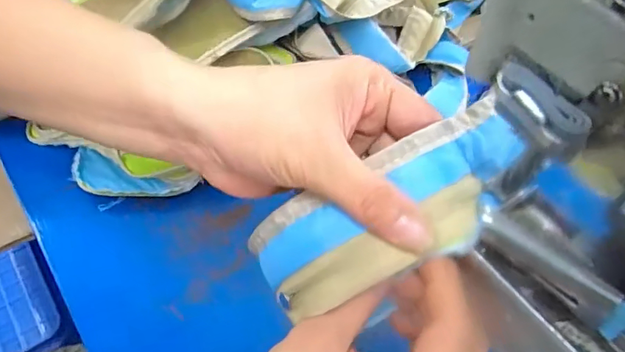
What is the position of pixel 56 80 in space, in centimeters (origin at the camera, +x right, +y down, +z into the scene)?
(-12.8, -4.8, 23.3)

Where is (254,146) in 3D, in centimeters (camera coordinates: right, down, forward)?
(-2.5, -1.3, 19.9)

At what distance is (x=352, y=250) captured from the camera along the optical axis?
0.215 m

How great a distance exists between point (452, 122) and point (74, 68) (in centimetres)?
18.8

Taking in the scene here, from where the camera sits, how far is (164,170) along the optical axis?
0.495 m

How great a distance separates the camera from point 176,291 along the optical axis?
0.468m

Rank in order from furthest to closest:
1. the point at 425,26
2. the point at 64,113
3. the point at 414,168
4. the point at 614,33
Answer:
the point at 425,26 → the point at 64,113 → the point at 414,168 → the point at 614,33

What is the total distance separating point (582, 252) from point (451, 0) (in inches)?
26.31

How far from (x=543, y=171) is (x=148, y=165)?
0.404 meters

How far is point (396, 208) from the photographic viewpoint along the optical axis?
0.202m

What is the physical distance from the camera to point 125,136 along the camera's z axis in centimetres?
23.8

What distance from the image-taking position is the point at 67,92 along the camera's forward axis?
0.233 metres

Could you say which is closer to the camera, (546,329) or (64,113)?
(546,329)

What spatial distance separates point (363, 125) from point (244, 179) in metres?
0.065

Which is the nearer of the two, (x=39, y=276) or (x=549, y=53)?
(x=549, y=53)

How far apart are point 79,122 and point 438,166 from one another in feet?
0.610

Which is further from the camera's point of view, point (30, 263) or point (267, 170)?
point (30, 263)

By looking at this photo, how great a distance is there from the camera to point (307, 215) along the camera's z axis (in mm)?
223

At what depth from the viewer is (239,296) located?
0.457 metres

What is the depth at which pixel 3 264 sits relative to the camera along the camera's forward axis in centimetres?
79.3

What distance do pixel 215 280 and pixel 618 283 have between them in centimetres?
37.0

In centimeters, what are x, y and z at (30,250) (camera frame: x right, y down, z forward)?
(-47.6, 12.6, 78.6)

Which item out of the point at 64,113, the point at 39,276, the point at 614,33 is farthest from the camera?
the point at 39,276
